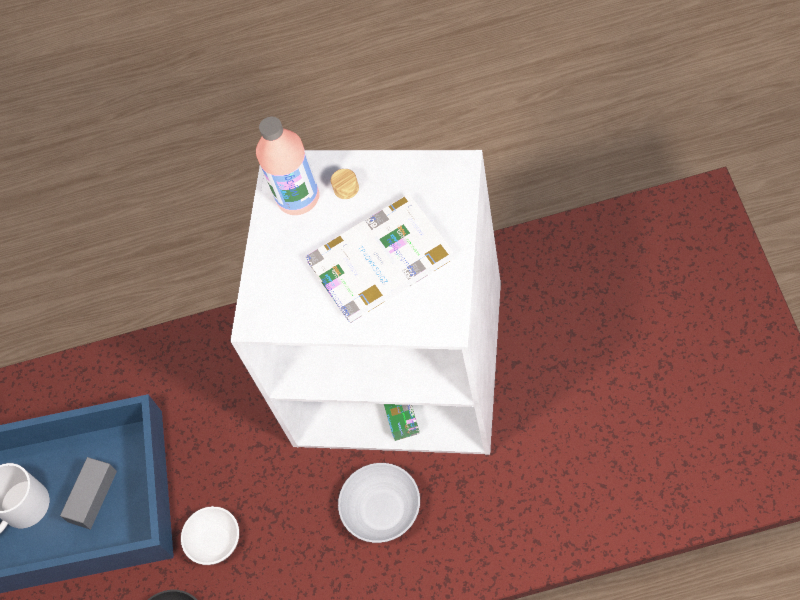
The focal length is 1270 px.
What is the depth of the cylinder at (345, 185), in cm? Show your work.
Physical size ≈ 4.4 cm
Edge pixels: (340, 169), (349, 198)
Size in pixels = √((349 − 340)² + (198 − 169)²) = 30 px
Depth = focal length × physical size ÷ size in pixels = 1270 × 4.4 ÷ 30 = 186.3 cm
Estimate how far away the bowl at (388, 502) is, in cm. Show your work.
Physical size ≈ 12.9 cm
Edge pixels: (338, 502), (419, 502)
Size in pixels = 419 − 338 = 81 px
Depth = focal length × physical size ÷ size in pixels = 1270 × 12.9 ÷ 81 = 202.3 cm
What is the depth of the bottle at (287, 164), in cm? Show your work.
Physical size ≈ 6.3 cm
Edge pixels: (264, 174), (306, 157)
Size in pixels = √((306 − 264)² + (174 − 157)²) = 45 px
Depth = focal length × physical size ÷ size in pixels = 1270 × 6.3 ÷ 45 = 177.8 cm
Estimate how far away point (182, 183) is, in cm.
348.8
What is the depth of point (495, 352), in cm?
211.2
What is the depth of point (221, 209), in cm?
343.1
